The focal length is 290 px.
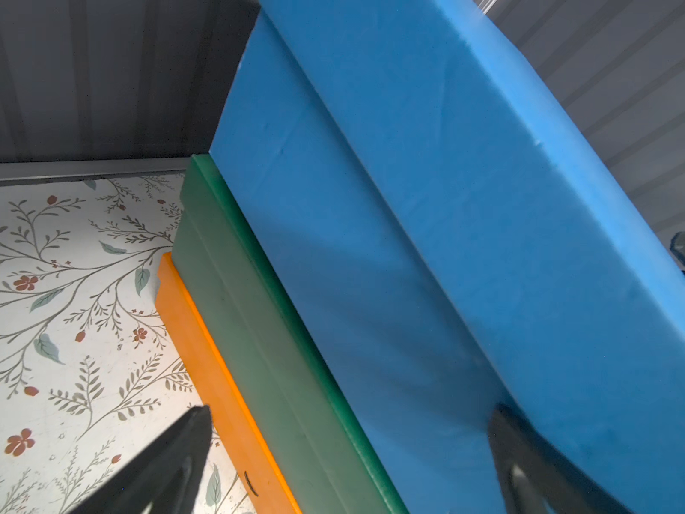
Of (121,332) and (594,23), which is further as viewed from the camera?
(594,23)

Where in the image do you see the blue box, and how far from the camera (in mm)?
(426, 223), 92 mm

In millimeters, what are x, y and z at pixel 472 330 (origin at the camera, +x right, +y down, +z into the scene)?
(41, 22, 90)

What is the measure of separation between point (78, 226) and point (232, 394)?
260 millimetres

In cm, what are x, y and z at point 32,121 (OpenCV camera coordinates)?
(-33.2, -13.6, 31.3)

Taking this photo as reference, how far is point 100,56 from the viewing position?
11.64 inches

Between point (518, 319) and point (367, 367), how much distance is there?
0.229 feet

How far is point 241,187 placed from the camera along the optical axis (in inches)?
5.85

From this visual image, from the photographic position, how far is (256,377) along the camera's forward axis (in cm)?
19.9

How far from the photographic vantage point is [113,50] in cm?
29.8

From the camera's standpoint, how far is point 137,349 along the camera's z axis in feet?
1.003

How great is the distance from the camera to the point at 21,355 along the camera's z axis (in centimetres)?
25.8

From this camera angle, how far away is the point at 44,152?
0.347 meters

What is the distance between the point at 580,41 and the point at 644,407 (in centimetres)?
58.6

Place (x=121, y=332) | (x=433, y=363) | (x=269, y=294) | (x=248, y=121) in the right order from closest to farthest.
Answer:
(x=433, y=363) → (x=248, y=121) → (x=269, y=294) → (x=121, y=332)

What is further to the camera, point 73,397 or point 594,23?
point 594,23

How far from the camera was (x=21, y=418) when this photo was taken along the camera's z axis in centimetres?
24.2

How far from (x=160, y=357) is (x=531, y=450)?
1.139 ft
